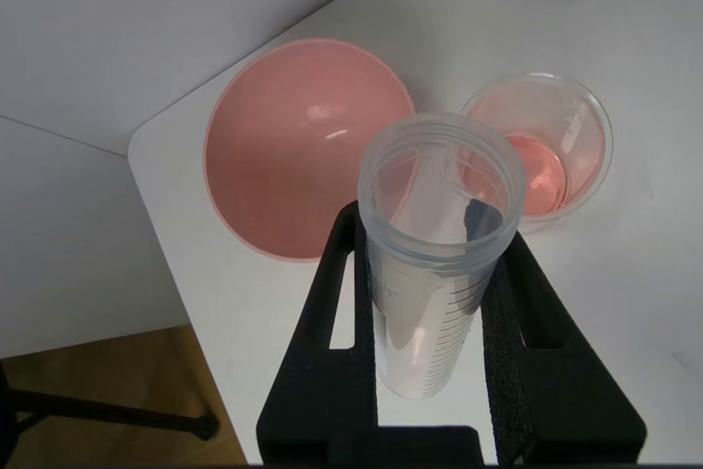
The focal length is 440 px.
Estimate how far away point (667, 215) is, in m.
0.305
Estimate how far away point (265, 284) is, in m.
0.368
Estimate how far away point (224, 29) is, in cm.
35.0
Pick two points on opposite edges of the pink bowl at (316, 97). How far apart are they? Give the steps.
True size ~ 14.9 cm
Opposite edges: (233, 232), (355, 45)
Size in the image = sqrt((355 - 233)**2 + (232 - 45)**2) = 223 px
